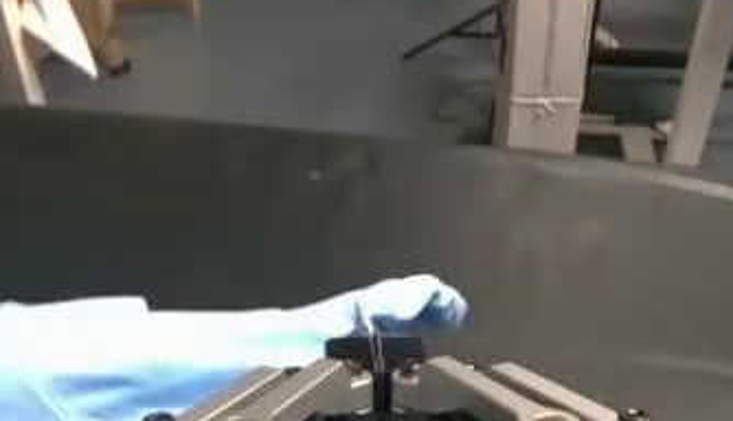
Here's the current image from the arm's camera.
How far away does the spot at (x=203, y=40) sit from the point where this was shot?
A) 8 ft
B) 13 ft
Answer: A) 8 ft
What distance is the spot at (x=646, y=5) from the camera at?
A) 5 ft
B) 16 ft
C) 9 ft
Answer: C) 9 ft
Estimate how far from the lens the spot at (x=635, y=332) is. Report lengths in feet. Round it.
Answer: 1 ft
How far into the scene is the spot at (x=580, y=141), counting from the camera?
A) 4 ft
B) 6 ft
Answer: B) 6 ft
How much farther from the camera is the spot at (x=141, y=106) than the spot at (x=154, y=264)?
A) 6 ft
B) 3 ft
Answer: A) 6 ft
How distant is the spot at (x=60, y=23) from the spot at (x=203, y=40)?
A) 5 ft
B) 7 ft
Answer: A) 5 ft
What's the distance from my viewpoint to the spot at (x=60, y=23)?
A) 4 ft
B) 2 ft
Answer: A) 4 ft
Determine the distance from the spot at (x=580, y=141) to the spot at (x=646, y=5).
A) 3 ft
B) 2 ft
Answer: A) 3 ft
